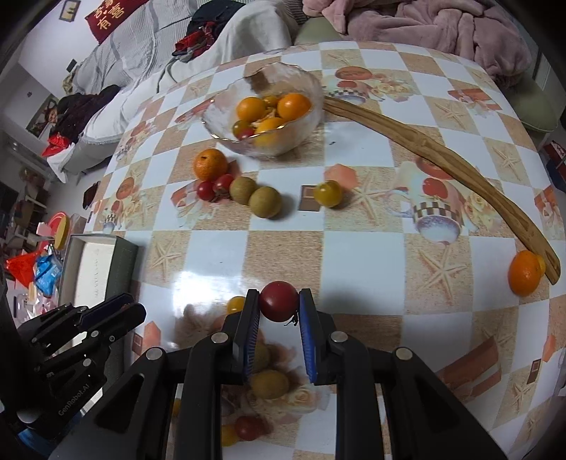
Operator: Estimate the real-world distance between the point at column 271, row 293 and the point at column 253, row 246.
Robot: 0.081 m
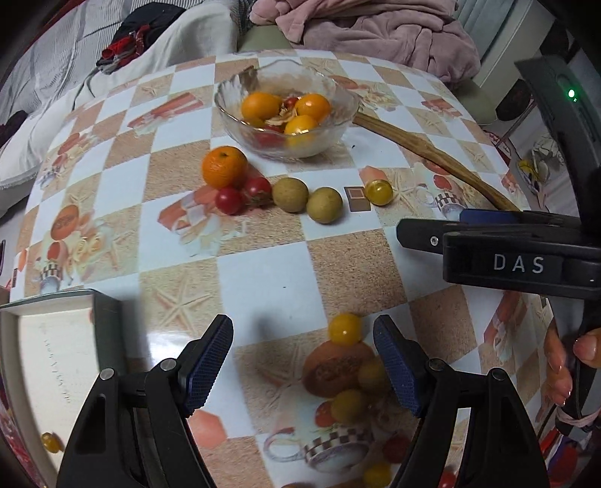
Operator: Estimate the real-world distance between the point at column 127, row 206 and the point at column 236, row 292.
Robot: 0.133 m
